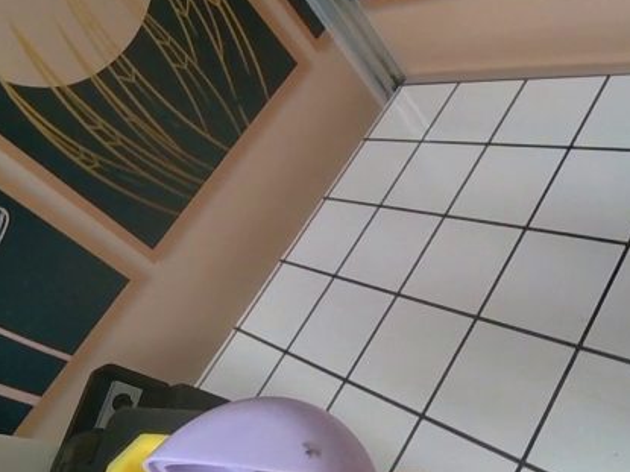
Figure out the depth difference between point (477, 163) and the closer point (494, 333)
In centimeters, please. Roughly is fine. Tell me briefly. By about 15 cm.
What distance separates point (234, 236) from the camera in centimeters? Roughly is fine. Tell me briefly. 79 cm.
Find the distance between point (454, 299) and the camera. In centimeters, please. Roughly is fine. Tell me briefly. Roughly 55 cm.
